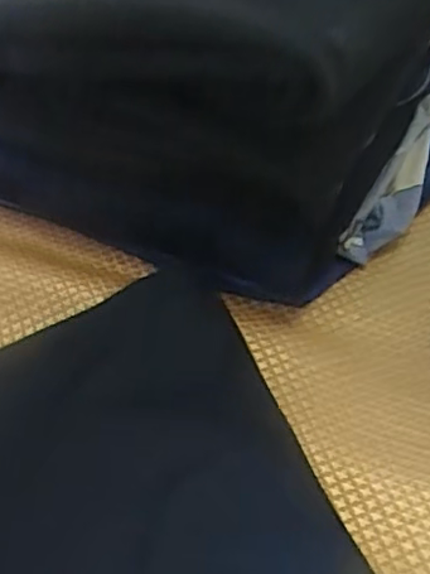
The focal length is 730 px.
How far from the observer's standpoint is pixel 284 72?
341 mm

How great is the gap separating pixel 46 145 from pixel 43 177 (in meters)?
0.03

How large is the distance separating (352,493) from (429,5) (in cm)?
25.6

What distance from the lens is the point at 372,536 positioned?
0.37 metres

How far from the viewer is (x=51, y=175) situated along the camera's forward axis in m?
0.46

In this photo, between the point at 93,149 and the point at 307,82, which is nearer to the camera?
the point at 307,82

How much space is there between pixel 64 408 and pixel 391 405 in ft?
0.60

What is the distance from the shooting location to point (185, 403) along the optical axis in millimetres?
403

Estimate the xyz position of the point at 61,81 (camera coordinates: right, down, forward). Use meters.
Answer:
(-0.087, -0.115, 0.411)

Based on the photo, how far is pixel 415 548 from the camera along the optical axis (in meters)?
0.36

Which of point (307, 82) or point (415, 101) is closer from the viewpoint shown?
point (307, 82)

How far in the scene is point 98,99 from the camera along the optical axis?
0.40 metres

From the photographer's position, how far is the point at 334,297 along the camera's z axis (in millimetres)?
457

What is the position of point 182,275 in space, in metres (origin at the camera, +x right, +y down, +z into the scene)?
(-0.021, -0.007, 0.456)

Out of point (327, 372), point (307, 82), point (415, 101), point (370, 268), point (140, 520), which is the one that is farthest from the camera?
point (415, 101)

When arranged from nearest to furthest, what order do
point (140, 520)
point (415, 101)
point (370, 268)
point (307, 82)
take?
1. point (307, 82)
2. point (140, 520)
3. point (370, 268)
4. point (415, 101)

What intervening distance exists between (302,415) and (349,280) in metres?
0.10

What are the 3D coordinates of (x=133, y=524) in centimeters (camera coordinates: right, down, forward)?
(-4.3, 12.4, 37.5)

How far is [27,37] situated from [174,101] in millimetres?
92

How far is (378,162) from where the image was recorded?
1.606 ft

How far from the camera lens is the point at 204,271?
457mm

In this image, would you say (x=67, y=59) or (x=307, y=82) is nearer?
(x=307, y=82)

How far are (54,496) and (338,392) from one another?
0.17 metres
